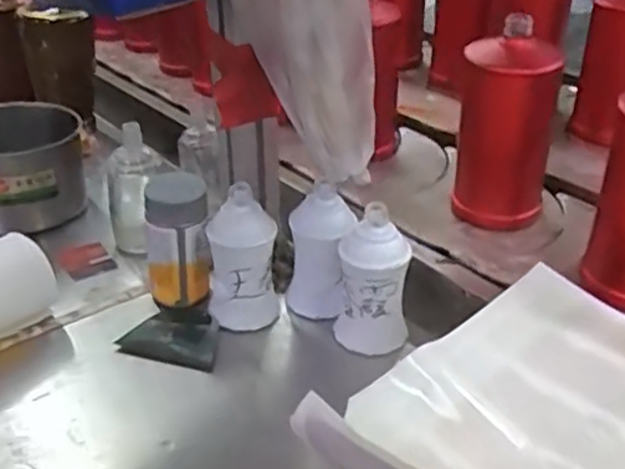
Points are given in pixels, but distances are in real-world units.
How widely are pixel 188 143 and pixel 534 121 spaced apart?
1.082 ft

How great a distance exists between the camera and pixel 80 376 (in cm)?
56.4

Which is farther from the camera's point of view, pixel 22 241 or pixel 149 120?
pixel 149 120

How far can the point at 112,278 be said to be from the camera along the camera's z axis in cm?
66.5

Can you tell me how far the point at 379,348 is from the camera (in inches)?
23.14

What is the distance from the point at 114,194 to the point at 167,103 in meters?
0.302

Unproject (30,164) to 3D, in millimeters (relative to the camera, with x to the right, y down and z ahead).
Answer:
(-272, -67, 702)

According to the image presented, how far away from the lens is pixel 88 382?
0.556 m

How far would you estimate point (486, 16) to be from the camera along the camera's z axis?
0.935 metres

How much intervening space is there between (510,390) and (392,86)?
1.443 feet

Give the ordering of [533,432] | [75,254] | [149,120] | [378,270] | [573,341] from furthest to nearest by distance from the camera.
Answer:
[149,120] > [75,254] > [378,270] > [573,341] > [533,432]

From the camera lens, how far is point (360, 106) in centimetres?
49.6

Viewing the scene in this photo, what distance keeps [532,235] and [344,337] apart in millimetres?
224

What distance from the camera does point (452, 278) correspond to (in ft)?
2.001

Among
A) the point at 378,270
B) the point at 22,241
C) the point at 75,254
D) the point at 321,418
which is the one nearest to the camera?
the point at 321,418

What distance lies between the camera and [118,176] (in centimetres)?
67.3

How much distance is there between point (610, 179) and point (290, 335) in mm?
293

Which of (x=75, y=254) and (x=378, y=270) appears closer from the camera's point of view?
(x=378, y=270)

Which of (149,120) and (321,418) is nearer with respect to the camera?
(321,418)

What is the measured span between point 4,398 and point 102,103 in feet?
1.899

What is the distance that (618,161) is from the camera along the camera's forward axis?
57.0 cm

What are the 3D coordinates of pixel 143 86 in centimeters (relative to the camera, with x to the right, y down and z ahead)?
(-23.1, -20.2, 99.0)

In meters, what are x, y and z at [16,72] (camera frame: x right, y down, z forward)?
(-0.372, -0.203, 0.914)
